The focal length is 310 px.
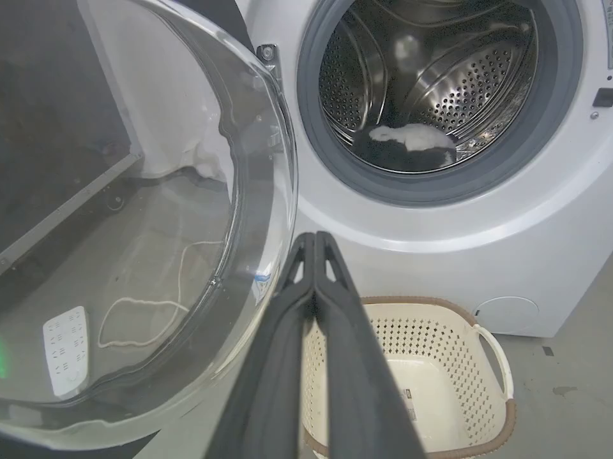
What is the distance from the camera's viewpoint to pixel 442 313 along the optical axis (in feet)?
1.76

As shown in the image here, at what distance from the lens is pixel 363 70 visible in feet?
2.35

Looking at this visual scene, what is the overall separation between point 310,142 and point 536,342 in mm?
610

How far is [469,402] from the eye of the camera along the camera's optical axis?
49.3cm

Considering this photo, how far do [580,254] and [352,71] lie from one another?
572 mm

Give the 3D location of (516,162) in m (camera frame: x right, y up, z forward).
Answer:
(0.288, 0.092, 0.411)

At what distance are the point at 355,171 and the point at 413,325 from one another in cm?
30.8

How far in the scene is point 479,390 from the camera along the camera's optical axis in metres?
0.47

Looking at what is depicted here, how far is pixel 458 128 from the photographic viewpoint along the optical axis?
0.64m

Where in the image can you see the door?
(103,210)

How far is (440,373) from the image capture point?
0.57m

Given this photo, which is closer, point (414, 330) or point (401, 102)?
point (414, 330)

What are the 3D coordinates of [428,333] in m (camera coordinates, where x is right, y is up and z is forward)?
(0.225, -0.193, 0.571)

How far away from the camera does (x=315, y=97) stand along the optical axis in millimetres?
414

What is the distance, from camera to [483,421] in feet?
1.43

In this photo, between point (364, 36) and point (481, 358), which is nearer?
point (481, 358)

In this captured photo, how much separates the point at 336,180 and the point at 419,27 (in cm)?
39.4
